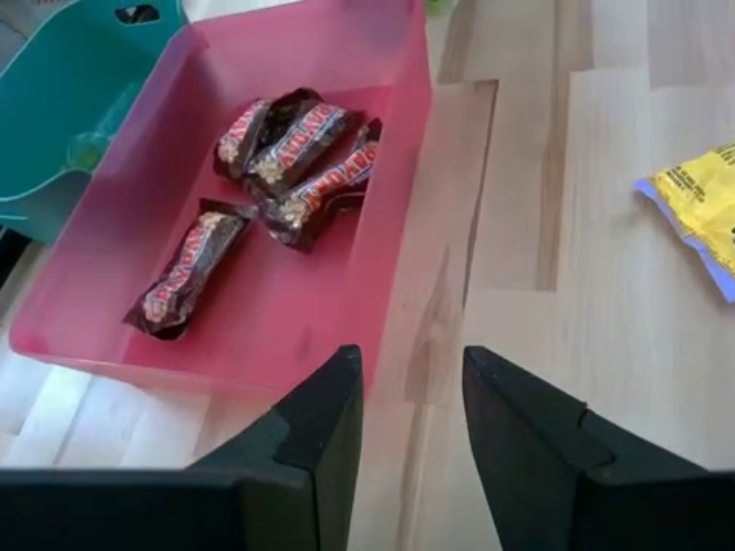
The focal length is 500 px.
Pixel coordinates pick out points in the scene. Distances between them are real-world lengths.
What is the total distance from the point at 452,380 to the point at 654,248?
0.117m

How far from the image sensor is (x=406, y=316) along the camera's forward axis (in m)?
0.263

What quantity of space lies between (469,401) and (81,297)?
264mm

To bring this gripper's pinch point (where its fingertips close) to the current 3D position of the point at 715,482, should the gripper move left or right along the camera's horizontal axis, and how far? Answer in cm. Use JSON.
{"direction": "right", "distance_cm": 1.7}

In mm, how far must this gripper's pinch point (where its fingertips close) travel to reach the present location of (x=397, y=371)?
143

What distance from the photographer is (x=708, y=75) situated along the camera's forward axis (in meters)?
0.278

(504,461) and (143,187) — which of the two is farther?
(143,187)

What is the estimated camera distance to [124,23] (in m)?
0.415

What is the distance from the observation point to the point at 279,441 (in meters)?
0.064

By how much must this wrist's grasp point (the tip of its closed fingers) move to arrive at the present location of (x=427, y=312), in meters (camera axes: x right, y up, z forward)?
(0.021, 0.000, 0.151)

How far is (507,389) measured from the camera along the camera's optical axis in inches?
3.21

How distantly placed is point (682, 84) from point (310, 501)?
0.321m

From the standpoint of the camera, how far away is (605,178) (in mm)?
266

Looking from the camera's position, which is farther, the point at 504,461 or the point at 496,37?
the point at 496,37

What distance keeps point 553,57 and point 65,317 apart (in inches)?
13.31

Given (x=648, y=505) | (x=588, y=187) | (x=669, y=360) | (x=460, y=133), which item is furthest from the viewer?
(x=460, y=133)

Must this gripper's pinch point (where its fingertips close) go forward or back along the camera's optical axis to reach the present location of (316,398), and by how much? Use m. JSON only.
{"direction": "back", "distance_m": 0.032}

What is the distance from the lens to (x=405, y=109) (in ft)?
0.899

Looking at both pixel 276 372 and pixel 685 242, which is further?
pixel 276 372

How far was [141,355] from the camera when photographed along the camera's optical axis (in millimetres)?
304

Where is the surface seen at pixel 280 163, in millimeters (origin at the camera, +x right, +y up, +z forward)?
(-56, 73, 322)

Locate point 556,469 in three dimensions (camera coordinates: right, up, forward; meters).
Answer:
(0.024, -0.025, 0.063)

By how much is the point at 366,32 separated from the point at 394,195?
135 mm

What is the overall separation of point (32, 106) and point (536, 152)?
39.1cm

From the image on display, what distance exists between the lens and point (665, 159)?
0.260 meters

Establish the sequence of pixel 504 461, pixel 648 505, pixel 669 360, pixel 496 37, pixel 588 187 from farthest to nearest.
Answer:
1. pixel 496 37
2. pixel 588 187
3. pixel 669 360
4. pixel 504 461
5. pixel 648 505

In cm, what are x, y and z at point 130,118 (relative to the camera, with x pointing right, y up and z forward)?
(-15.4, 10.2, 32.2)
